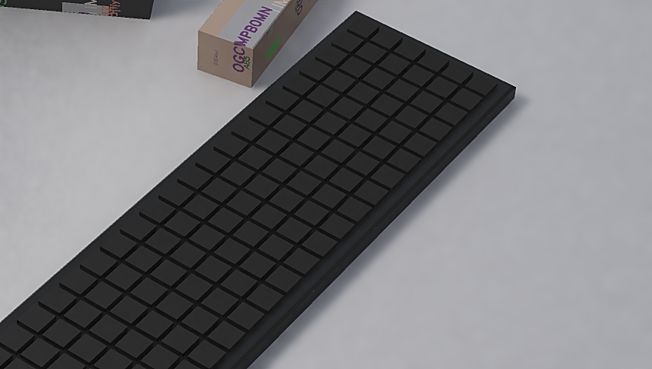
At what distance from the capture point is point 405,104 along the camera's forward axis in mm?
1346

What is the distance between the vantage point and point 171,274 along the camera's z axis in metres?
1.216

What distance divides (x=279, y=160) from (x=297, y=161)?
0.012 metres

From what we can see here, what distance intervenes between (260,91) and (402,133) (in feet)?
0.358

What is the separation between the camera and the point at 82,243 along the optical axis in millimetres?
1254

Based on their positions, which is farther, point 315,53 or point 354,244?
point 315,53

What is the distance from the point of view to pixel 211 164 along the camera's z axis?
1.288 m

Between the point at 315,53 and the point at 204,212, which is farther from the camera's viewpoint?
the point at 315,53

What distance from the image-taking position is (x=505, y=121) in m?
1.361

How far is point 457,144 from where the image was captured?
1.323 meters

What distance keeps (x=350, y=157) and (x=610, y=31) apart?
0.807 feet

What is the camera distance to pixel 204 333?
1184 millimetres

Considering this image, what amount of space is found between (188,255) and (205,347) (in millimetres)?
75

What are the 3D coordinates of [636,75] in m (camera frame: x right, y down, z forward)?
(0.214, -0.075, 1.404)

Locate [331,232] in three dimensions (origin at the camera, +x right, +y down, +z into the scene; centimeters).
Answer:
(0.4, 2.9, 125.0)

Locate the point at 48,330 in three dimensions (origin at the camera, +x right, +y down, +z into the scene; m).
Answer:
(-0.160, 0.085, 1.177)

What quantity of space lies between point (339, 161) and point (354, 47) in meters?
0.115

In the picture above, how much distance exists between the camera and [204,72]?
1378mm

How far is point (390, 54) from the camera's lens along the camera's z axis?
1377mm

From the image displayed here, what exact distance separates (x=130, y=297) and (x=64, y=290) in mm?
40
